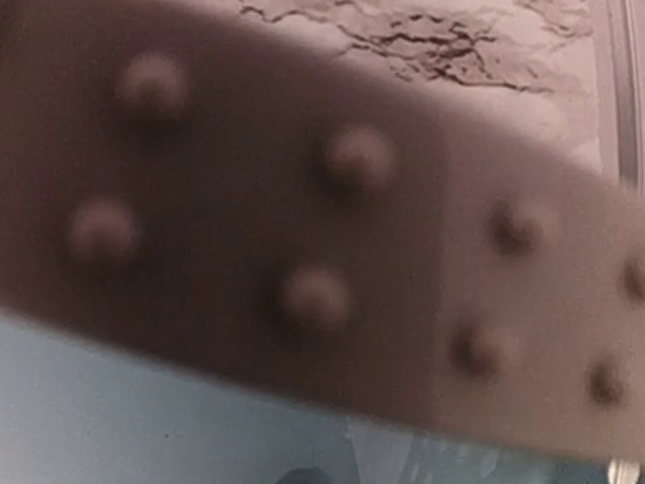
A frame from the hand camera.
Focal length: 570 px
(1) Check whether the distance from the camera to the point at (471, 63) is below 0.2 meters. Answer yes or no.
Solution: Yes.
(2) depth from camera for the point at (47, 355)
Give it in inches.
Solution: 3.5 inches.
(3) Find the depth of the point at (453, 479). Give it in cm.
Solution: 10.8 centimeters.
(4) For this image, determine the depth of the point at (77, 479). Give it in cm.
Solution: 9.3 centimeters.
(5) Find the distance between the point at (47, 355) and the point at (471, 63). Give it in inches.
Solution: 3.8 inches.
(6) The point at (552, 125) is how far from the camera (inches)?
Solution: 4.5 inches.
